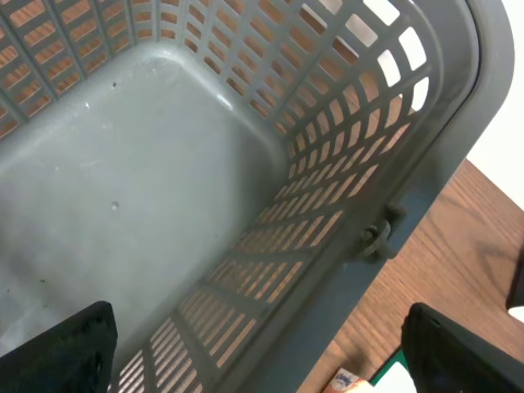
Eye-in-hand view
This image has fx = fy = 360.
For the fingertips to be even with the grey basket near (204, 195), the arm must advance 278 mm.
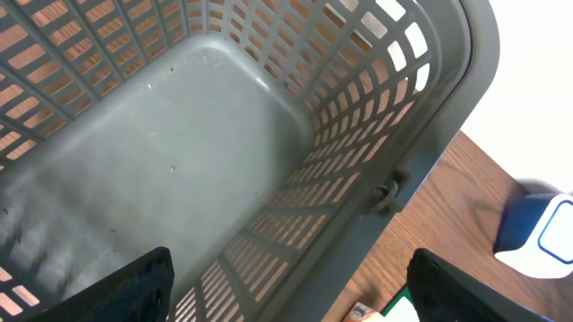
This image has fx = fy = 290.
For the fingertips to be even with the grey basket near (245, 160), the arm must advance 278 mm.
